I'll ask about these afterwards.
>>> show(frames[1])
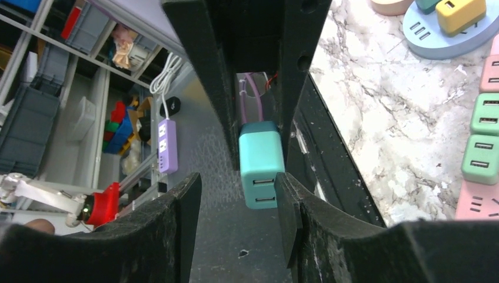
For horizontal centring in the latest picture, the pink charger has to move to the left.
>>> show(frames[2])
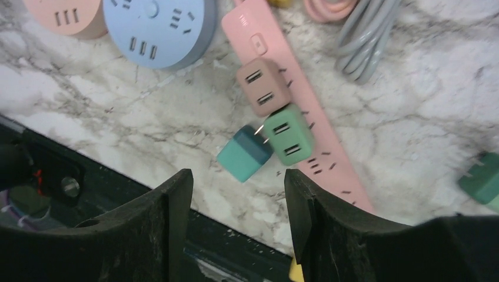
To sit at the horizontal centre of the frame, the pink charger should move right.
